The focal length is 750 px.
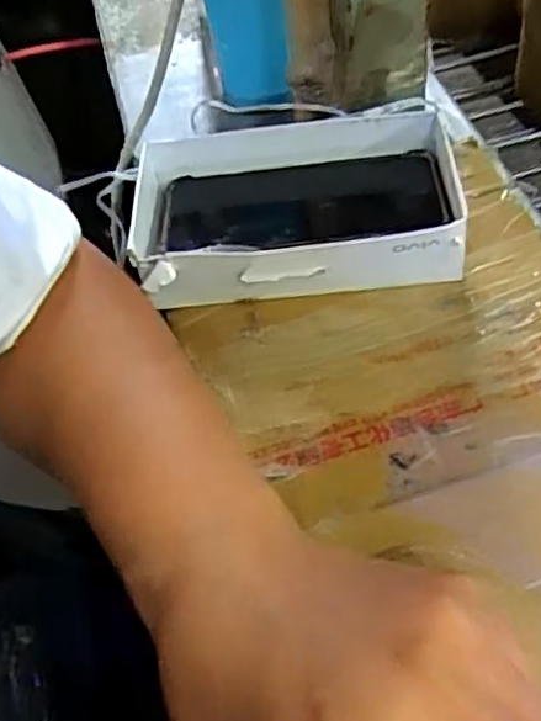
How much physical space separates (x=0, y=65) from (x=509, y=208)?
71.6 cm

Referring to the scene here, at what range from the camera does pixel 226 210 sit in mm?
494

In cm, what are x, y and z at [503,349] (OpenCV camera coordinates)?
(12.5, -0.6, 40.0)

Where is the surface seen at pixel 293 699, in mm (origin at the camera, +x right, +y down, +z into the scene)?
(6, 78, 179)

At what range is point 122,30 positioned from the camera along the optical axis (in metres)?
0.624

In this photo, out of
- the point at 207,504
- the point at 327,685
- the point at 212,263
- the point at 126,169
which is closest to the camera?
the point at 327,685

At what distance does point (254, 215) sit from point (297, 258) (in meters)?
0.112

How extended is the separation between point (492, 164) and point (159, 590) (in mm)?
374

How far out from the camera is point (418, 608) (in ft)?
0.631

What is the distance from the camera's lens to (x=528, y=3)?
0.513m

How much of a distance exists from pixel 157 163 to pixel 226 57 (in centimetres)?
11.0

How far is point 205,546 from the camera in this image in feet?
0.756

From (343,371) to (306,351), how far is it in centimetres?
2.5

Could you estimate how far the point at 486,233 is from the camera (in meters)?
0.450

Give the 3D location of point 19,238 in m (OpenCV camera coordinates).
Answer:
(-0.096, -0.047, 0.291)

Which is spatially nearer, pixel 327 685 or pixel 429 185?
pixel 327 685

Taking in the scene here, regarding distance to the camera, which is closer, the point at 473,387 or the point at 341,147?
the point at 473,387

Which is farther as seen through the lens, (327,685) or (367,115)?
(367,115)

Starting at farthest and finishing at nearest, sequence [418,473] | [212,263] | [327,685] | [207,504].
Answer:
[212,263] → [418,473] → [207,504] → [327,685]

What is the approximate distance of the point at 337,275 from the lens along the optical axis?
1.379 ft

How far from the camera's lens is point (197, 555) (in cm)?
22.8

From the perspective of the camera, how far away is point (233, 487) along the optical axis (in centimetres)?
24.8

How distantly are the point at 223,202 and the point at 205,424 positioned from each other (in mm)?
254
